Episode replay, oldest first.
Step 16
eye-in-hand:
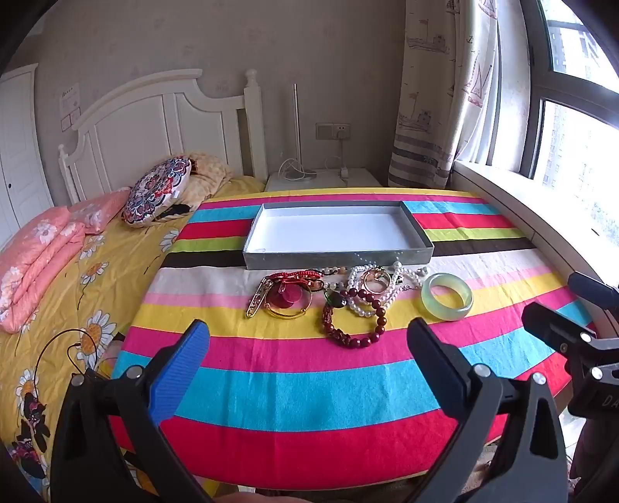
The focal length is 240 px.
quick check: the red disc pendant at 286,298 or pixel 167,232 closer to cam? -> the red disc pendant at 286,298
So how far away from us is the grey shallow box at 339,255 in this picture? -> 34.1 cm
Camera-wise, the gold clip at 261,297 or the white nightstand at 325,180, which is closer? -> the gold clip
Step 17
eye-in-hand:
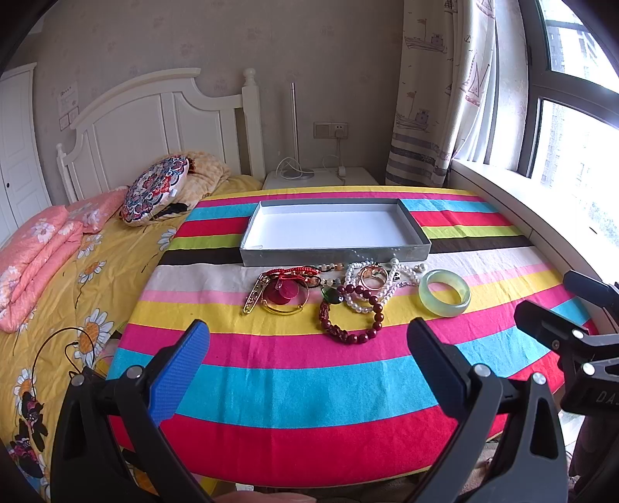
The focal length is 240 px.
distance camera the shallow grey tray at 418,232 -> 37.9 cm
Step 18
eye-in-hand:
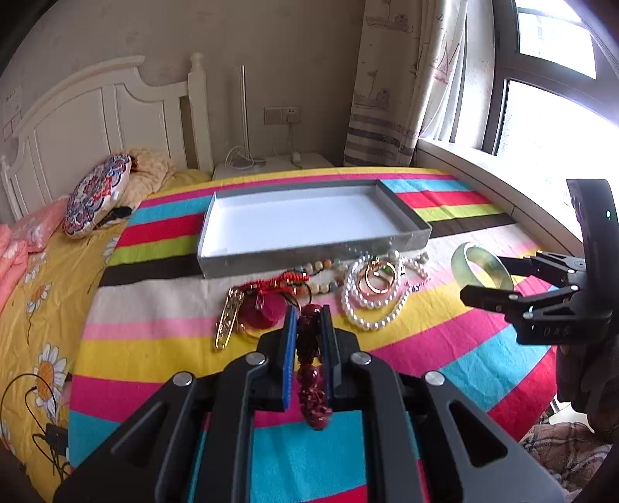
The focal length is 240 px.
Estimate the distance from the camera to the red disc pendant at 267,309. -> 20.4 cm
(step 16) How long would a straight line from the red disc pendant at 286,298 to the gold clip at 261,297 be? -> 4.1 cm
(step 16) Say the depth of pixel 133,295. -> 51.5 cm
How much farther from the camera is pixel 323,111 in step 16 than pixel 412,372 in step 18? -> 84.7 cm
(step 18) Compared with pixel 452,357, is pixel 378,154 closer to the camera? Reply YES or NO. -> NO
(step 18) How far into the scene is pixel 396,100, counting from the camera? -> 72.1 cm
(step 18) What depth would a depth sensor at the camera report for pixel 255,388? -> 6.7 cm
